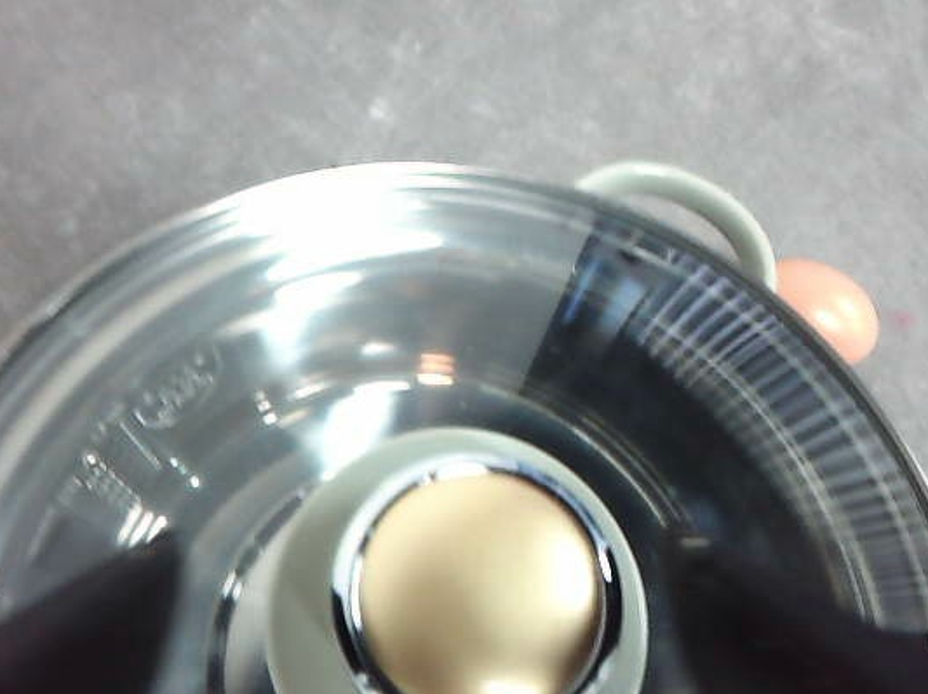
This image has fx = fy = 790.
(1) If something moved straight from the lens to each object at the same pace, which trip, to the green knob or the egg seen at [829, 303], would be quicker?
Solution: the green knob
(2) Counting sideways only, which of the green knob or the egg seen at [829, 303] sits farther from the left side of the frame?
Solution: the egg
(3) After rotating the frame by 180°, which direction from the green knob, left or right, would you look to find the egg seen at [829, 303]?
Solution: left
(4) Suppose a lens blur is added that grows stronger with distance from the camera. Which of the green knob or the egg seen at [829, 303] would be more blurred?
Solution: the egg
